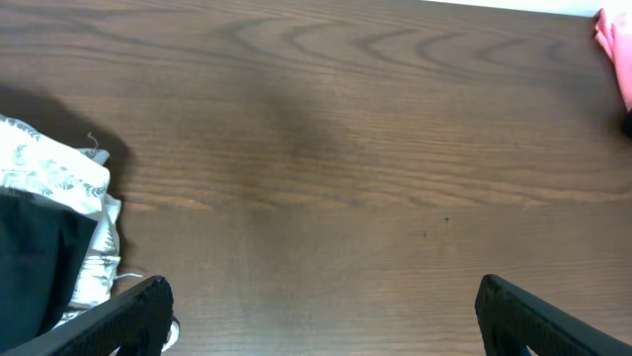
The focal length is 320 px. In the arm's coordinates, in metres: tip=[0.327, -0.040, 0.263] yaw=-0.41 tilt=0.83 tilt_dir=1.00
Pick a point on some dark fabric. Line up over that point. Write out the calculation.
Dark fabric: at (44, 232)
Going straight down, the gripper lands at: (273, 296)
Error right in the image ≈ -0.186 m
Error up in the image ≈ 0.044 m
Image right, in the arm's axes = (cos(yaw), sin(yaw)) = (cos(-0.41), sin(-0.41)) = (0.917, -0.399)
Image up, in the arm's axes = (-sin(yaw), cos(yaw)) = (0.399, 0.917)
Move = error right × image right + error up × image up = -0.186 × (0.917, -0.399) + 0.044 × (0.399, 0.917) = (-0.153, 0.115) m
New position = tip + move = (0.327, -0.040) + (-0.153, 0.115) = (0.174, 0.075) m
Length of the move = √((-0.153)² + 0.115²) = 0.191 m
Lined up to begin with (within 0.02 m)? 0.191 ≥ 0.02, so no
